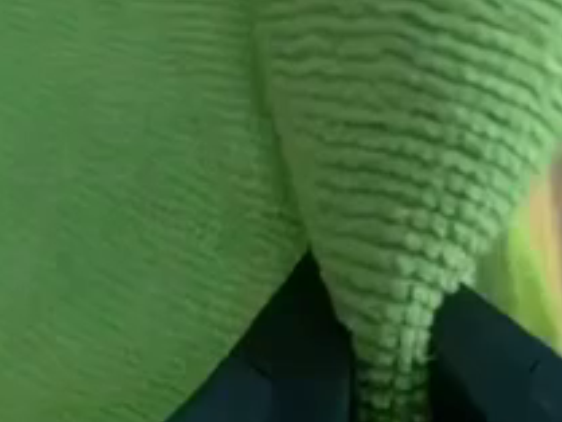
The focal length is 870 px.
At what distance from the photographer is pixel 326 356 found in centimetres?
7.6

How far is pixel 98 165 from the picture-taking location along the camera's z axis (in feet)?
0.484

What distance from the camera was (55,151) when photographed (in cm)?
15.3

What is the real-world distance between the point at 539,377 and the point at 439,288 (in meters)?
0.019

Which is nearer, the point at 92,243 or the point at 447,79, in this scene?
the point at 447,79

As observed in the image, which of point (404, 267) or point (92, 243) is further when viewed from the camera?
point (92, 243)

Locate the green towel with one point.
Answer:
(84,108)

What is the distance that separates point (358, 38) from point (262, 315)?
1.22 inches

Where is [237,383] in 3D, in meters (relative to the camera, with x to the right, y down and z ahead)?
(-0.003, 0.014, 0.071)

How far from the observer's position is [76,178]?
5.89 inches

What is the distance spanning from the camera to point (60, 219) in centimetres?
15.0

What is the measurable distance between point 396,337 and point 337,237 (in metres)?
0.014

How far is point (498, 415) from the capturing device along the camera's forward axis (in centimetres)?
6.6

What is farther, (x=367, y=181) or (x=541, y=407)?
(x=367, y=181)

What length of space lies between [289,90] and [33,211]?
7.3 cm

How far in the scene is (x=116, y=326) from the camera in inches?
5.57

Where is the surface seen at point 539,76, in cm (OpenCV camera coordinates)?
(2.7, -1.4, 9.1)

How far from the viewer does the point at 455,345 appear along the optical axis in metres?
0.078
